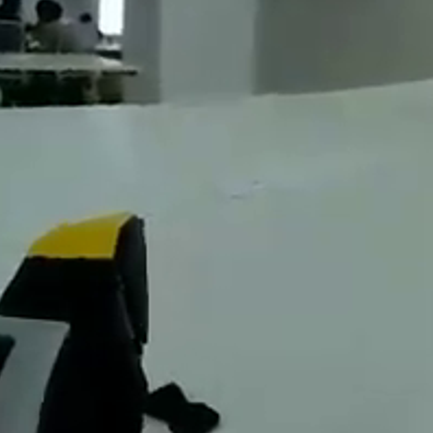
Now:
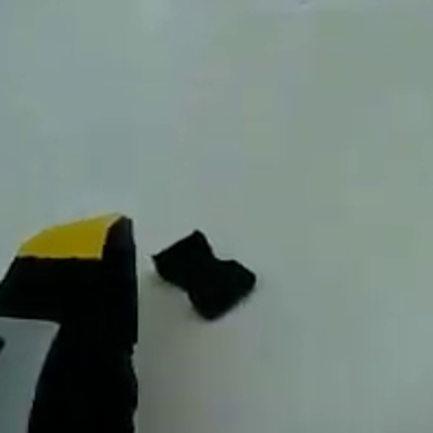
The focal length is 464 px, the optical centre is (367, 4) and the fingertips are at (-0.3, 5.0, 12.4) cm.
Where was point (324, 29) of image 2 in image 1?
[277, 207]
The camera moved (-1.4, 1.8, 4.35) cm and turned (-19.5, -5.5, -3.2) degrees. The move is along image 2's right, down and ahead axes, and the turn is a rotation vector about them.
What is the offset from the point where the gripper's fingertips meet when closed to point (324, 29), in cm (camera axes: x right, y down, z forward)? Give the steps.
In image 1: (277, 207)
Lens distortion: too large to triangulate
Estimated depth ~ 36.0 cm
Right of the camera = (x - centre x) * depth / focal length = (324 - 367) * 36.0 / 464 = -3.3 cm
Down from the camera = (y - centre y) * depth / focal length = (29 - 4) * 36.0 / 464 = 1.9 cm
From the fingertips = (right, down, depth) - fingertips = (-3.3, 1.9, 36.0) - (-0.3, 5.0, 12.4) = (-3.0, -3.1, 23.6) cm
Is that point where the fingertips would close? no
